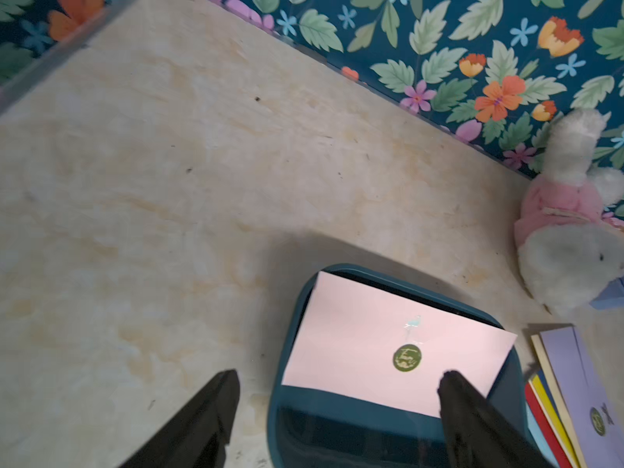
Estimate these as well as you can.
the plush rabbit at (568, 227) L/R of the gripper: right
forward reach from the jaw tips to the plush rabbit (cm): 25
